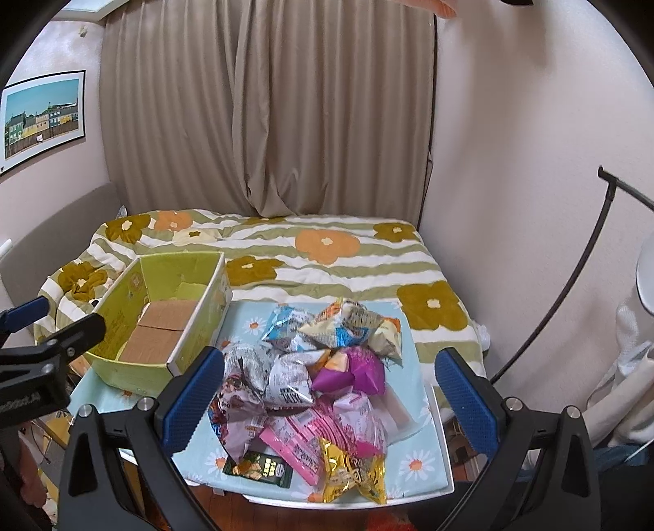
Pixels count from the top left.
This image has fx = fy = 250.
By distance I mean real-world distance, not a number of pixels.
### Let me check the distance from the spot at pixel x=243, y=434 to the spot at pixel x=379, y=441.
17.2 centimeters

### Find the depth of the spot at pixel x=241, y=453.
24.9 centimeters

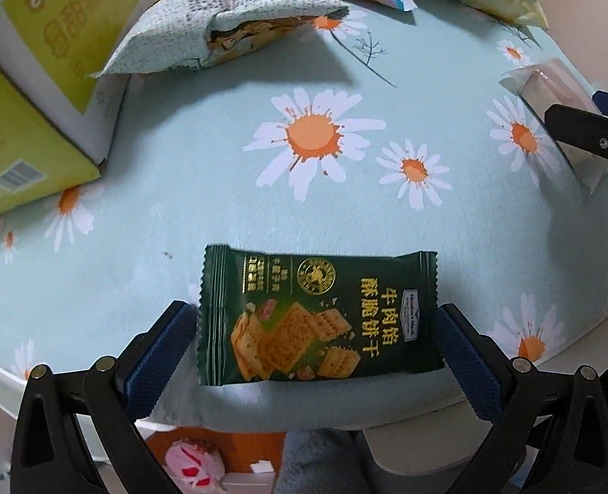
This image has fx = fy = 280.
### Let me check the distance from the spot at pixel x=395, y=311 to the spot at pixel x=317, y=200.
5.7 centimeters

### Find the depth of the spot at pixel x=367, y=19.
14.6 centimeters

